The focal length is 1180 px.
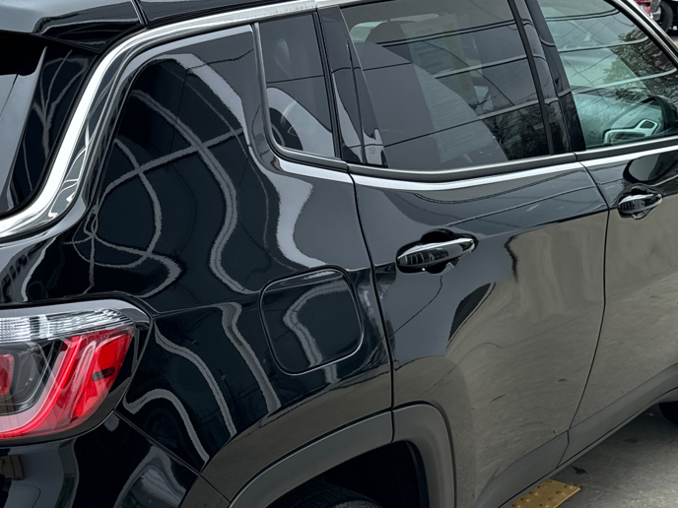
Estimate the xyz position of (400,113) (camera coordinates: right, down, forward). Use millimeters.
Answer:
(127, -298, 2601)

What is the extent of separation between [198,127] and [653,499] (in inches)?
107

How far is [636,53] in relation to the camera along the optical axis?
3757 mm

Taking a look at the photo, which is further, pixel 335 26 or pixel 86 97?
pixel 335 26

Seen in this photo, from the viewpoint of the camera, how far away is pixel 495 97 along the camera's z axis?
2.97 metres

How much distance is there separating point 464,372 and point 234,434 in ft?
2.62

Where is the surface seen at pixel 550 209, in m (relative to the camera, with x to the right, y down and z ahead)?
(0.50, -0.10, 2.96)

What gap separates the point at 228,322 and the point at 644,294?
1850 millimetres

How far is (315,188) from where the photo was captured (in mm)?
2265

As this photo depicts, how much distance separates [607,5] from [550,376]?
1.22 m

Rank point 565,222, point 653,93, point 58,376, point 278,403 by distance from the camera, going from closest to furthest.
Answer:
point 58,376
point 278,403
point 565,222
point 653,93

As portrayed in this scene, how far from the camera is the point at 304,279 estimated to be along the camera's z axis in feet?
7.07

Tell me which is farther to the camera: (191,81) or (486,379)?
(486,379)

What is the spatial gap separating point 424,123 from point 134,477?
1.18 meters

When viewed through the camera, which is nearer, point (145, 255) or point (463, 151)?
point (145, 255)

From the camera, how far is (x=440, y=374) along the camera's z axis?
251 cm

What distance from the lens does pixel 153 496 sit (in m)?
1.84

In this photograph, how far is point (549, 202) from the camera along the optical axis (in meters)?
2.97

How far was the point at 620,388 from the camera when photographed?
3.56m

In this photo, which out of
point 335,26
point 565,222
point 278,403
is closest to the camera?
point 278,403

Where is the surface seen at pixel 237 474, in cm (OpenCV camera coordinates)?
(-17, 37, 197)

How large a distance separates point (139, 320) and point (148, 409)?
14cm

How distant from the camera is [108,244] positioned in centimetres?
184
